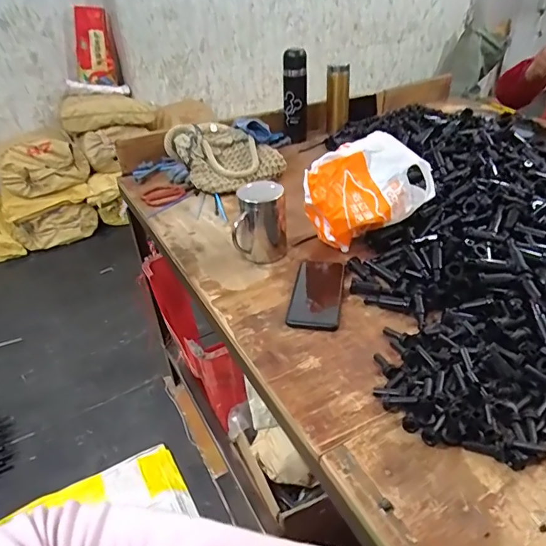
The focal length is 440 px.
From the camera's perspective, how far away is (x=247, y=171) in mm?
1007

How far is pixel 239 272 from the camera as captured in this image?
2.425ft

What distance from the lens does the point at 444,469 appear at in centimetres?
43.4

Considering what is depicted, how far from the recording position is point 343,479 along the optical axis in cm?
43.3

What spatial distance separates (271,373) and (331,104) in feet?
2.952

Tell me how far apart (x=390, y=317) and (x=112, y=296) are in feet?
4.853

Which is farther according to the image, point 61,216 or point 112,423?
point 61,216

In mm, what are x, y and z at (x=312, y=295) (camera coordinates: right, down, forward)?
(74, 42, 814)

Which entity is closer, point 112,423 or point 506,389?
point 506,389

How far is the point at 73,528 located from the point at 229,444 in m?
0.856

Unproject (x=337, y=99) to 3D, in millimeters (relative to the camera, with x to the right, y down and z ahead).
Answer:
(174, -469, 1193)

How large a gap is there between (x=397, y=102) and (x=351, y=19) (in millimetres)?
1462

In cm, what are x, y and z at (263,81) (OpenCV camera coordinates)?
(-5.8, -113.8, 262.0)

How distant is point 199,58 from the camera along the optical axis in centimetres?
235.0

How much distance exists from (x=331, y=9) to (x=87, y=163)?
1578mm

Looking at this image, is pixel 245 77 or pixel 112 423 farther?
pixel 245 77

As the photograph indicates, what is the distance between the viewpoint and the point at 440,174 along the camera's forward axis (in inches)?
33.87

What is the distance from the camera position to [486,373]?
0.498 meters

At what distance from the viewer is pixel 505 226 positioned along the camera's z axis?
69.8 centimetres

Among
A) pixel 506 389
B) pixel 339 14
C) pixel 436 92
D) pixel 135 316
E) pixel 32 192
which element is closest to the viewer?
pixel 506 389

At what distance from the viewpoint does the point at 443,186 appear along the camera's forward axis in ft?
2.682

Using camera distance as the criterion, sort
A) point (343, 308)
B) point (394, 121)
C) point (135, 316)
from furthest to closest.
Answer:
point (135, 316)
point (394, 121)
point (343, 308)

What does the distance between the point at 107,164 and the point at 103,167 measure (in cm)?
2.6
